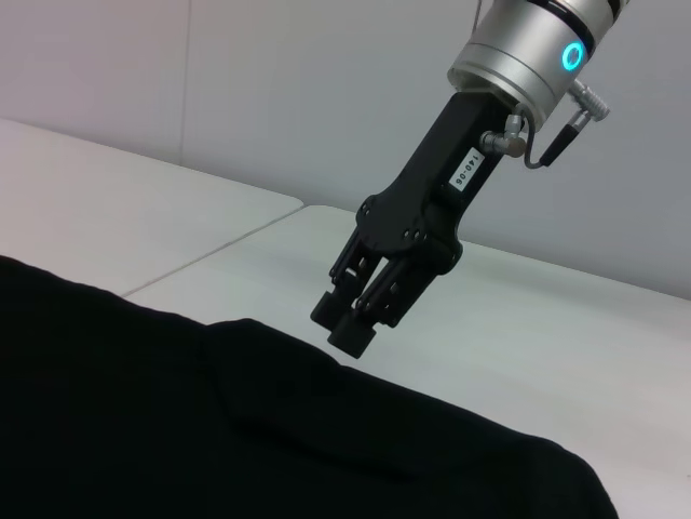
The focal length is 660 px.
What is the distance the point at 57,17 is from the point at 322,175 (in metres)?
0.428

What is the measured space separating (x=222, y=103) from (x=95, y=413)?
22.63 inches

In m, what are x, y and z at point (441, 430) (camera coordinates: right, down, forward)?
(0.064, 0.104, 0.411)

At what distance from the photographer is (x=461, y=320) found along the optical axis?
0.591 meters

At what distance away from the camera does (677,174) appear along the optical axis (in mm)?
727

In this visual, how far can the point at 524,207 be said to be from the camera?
0.791 metres

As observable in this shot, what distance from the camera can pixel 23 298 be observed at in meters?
0.487

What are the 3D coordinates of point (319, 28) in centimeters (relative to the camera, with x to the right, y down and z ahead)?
(-2.3, -28.4, 80.1)

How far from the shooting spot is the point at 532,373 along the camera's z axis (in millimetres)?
519

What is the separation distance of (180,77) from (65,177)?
0.695ft

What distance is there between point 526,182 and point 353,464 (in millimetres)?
504

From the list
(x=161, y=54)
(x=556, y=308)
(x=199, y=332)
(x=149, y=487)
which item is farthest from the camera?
(x=161, y=54)

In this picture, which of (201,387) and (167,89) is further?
(167,89)

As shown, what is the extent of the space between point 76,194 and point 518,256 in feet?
1.673

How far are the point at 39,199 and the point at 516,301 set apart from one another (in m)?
0.501

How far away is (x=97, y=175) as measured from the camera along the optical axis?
80.1cm

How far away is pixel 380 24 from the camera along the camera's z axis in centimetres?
77.7

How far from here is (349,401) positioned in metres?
0.423

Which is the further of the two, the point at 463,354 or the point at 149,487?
the point at 463,354

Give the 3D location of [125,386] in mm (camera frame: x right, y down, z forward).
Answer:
(-131, 76, 408)

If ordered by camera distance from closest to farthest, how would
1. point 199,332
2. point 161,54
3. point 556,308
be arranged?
point 199,332 < point 556,308 < point 161,54

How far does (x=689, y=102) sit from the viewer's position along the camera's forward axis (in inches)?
27.62

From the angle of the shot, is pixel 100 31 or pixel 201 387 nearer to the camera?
pixel 201 387
